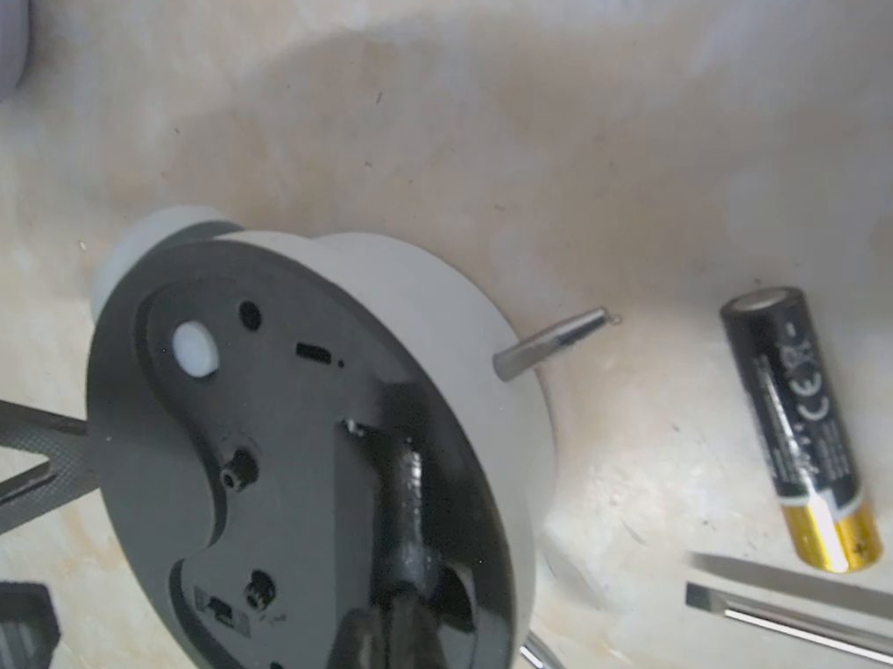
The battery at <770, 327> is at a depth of 10.6 centimetres.
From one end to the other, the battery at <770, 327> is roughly 5.1 centimetres.
